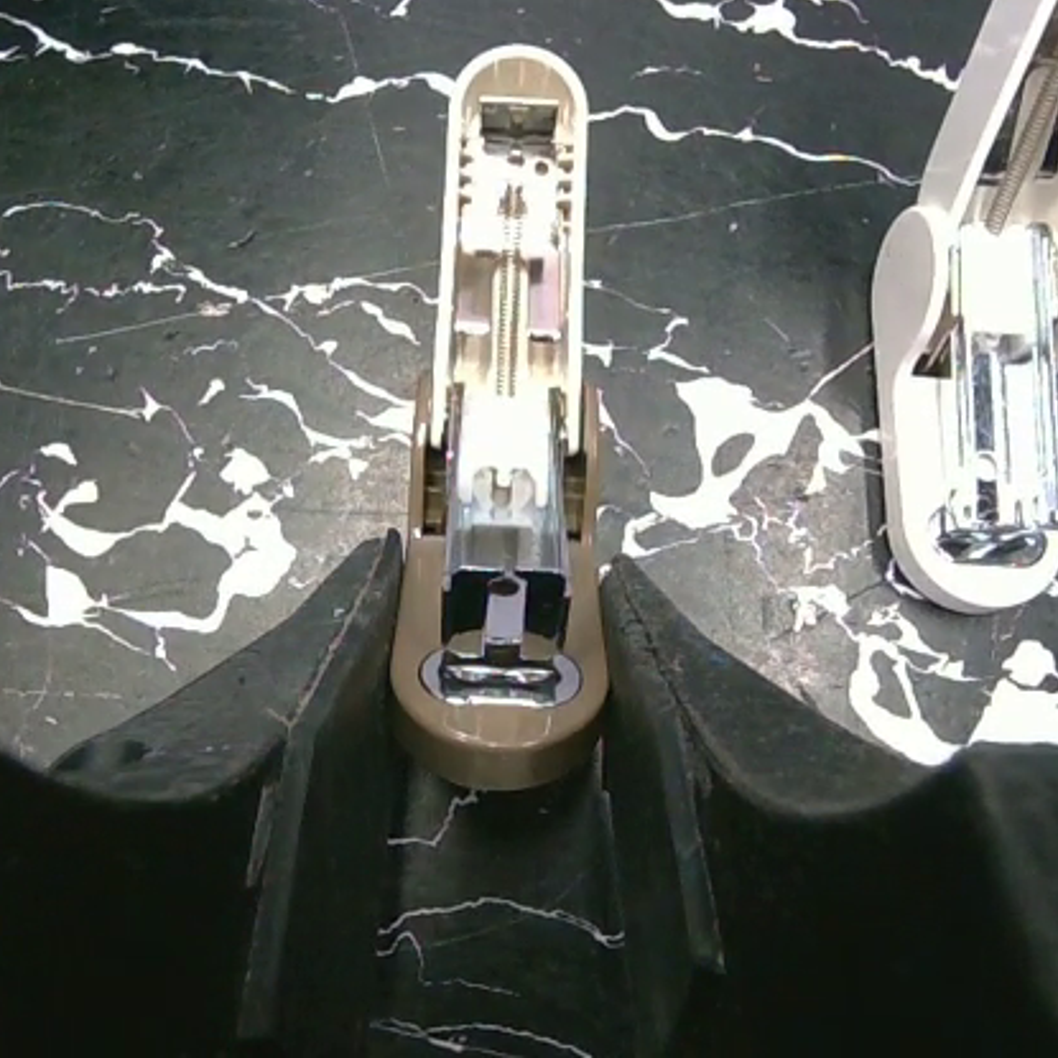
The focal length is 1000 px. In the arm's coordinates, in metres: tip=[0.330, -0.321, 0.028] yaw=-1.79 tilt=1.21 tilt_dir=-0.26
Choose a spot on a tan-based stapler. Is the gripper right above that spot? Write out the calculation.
Tan-based stapler: pixel (503, 447)
Spot straight below the gripper: (501, 579)
Offset right in the image ≈ -0.002 m
Offset up in the image ≈ 0.013 m
Image right, in the arm's axes = (cos(yaw), sin(yaw)) = (cos(-1.79), sin(-1.79)) = (-0.217, -0.976)
Image up, in the arm's axes = (-sin(yaw), cos(yaw)) = (0.976, -0.217)
Move = offset right × image right + offset up × image up = -0.002 × (-0.217, -0.976) + 0.013 × (0.976, -0.217) = (0.013, -0.001) m
New position = tip + move = (0.330, -0.321) + (0.013, -0.001) = (0.343, -0.322) m
Distance to move = √(0.013² + (-0.001)²) = 0.013 m
Lined up (within 0.02 m)? 0.013 < 0.02, so yes
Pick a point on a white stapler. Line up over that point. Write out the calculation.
White stapler: pixel (998, 319)
Spot straight below the gripper: (501, 579)
Offset right in the image ≈ 0.079 m
Offset up in the image ≈ 0.041 m
Image right, in the arm's axes = (cos(yaw), sin(yaw)) = (cos(-1.79), sin(-1.79)) = (-0.217, -0.976)
Image up, in the arm's axes = (-sin(yaw), cos(yaw)) = (0.976, -0.217)
Move = offset right × image right + offset up × image up = 0.079 × (-0.217, -0.976) + 0.041 × (0.976, -0.217) = (0.023, -0.086) m
New position = tip + move = (0.330, -0.321) + (0.023, -0.086) = (0.353, -0.407) m
Distance to move = √(0.023² + (-0.086)²) = 0.089 m
Lined up before moving (within 0.02 m)? 0.089 ≥ 0.02, so no
